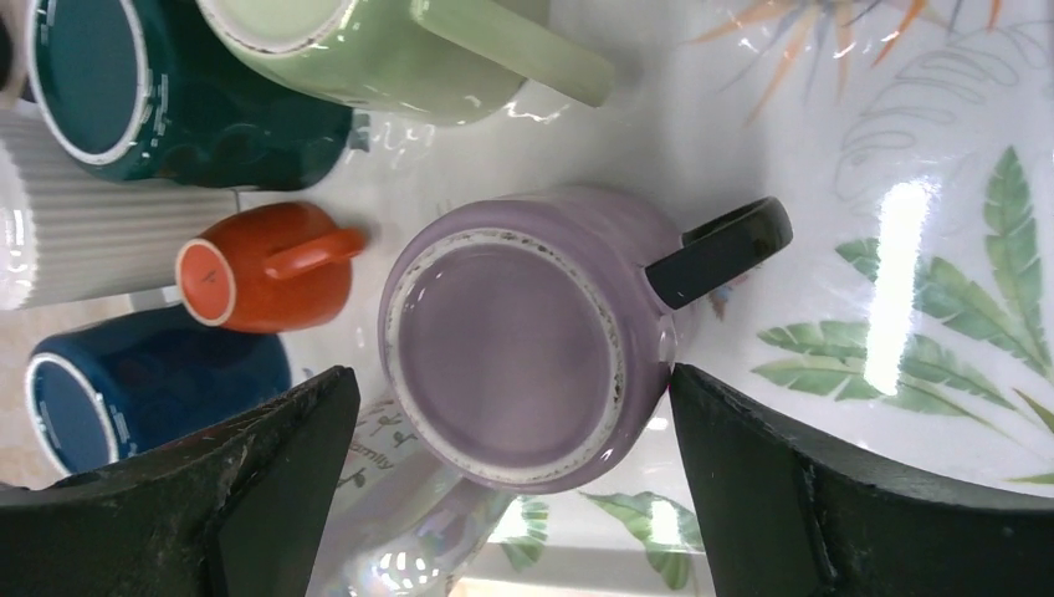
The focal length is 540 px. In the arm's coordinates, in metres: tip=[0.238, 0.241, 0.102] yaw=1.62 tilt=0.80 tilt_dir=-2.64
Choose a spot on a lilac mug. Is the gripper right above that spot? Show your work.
Lilac mug: pixel (547, 282)
Going straight down, the gripper lands at: (513, 376)
Error right in the picture ~ 0.013 m
Error up in the picture ~ 0.027 m
Picture right, in the arm's axes = (cos(yaw), sin(yaw)) = (cos(1.62), sin(1.62)) = (-0.049, 0.999)
Picture up, in the arm's axes = (-sin(yaw), cos(yaw)) = (-0.999, -0.049)
Move = error right * picture right + error up * picture up = 0.013 * (-0.049, 0.999) + 0.027 * (-0.999, -0.049) = (-0.028, 0.012) m
Target = tip + move = (0.238, 0.241) + (-0.028, 0.012) = (0.210, 0.253) m
Length of the move = sqrt((-0.028)**2 + 0.012**2) = 0.030 m
Lined up (within 0.02 m)? 0.030 >= 0.02, so no
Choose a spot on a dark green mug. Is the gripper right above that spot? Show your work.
Dark green mug: pixel (159, 108)
Going straight down, the gripper lands at: (513, 376)
Error right in the picture ~ -0.126 m
Error up in the picture ~ 0.078 m
Picture right, in the arm's axes = (cos(yaw), sin(yaw)) = (cos(1.62), sin(1.62)) = (-0.049, 0.999)
Picture up, in the arm's axes = (-sin(yaw), cos(yaw)) = (-0.999, -0.049)
Move = error right * picture right + error up * picture up = -0.126 * (-0.049, 0.999) + 0.078 * (-0.999, -0.049) = (-0.072, -0.130) m
Target = tip + move = (0.238, 0.241) + (-0.072, -0.130) = (0.166, 0.111) m
Length of the move = sqrt((-0.072)**2 + (-0.130)**2) = 0.149 m
Lined up (within 0.02 m)? 0.149 >= 0.02, so no
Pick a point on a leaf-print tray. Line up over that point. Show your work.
Leaf-print tray: pixel (861, 108)
Going straight down, the gripper lands at: (513, 376)
Error right in the picture ~ 0.088 m
Error up in the picture ~ 0.078 m
Picture right, in the arm's axes = (cos(yaw), sin(yaw)) = (cos(1.62), sin(1.62)) = (-0.049, 0.999)
Picture up, in the arm's axes = (-sin(yaw), cos(yaw)) = (-0.999, -0.049)
Move = error right * picture right + error up * picture up = 0.088 * (-0.049, 0.999) + 0.078 * (-0.999, -0.049) = (-0.082, 0.084) m
Target = tip + move = (0.238, 0.241) + (-0.082, 0.084) = (0.156, 0.325) m
Length of the move = sqrt((-0.082)**2 + 0.084**2) = 0.117 m
Lined up to begin with (within 0.02 m)? 0.117 >= 0.02, so no
